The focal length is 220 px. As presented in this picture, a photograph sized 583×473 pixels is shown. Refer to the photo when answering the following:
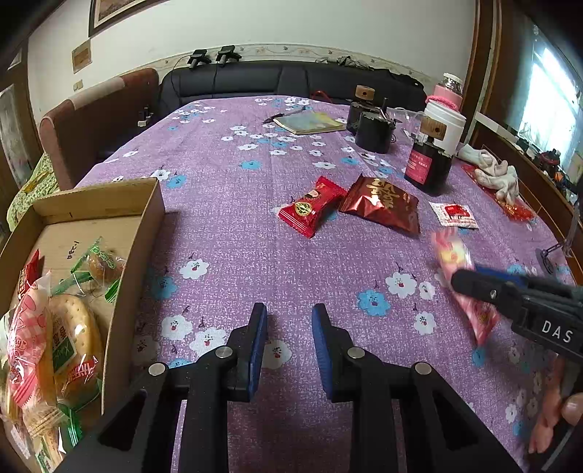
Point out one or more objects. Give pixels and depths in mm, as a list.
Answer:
- dark red foil packet (381, 204): 184 mm
- black container (374, 131): 281 mm
- notebook (310, 124): 341 mm
- dark jar (426, 167): 216 mm
- red candy packet (310, 207): 179 mm
- white canister (452, 130): 272 mm

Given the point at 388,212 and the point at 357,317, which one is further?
the point at 388,212

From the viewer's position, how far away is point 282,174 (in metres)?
0.23

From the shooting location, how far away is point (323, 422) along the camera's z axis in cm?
9.1

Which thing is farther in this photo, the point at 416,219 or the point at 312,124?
the point at 312,124

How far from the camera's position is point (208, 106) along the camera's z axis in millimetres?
435

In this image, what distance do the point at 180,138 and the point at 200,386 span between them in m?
0.36

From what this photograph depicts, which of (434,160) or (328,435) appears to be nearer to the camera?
(328,435)

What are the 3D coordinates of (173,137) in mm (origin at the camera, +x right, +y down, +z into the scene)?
(-194, -192, 307)

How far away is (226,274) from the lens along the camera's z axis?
0.15 metres

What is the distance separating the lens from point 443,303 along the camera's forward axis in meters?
0.14

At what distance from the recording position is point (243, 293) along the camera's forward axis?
141 millimetres

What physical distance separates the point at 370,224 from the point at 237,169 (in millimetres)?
154

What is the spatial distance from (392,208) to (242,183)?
0.15 metres

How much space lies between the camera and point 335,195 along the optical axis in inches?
7.49

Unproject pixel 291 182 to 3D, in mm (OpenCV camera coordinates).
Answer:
(4, -70, 222)

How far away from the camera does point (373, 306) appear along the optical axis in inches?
5.50

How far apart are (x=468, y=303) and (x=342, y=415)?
0.12 m
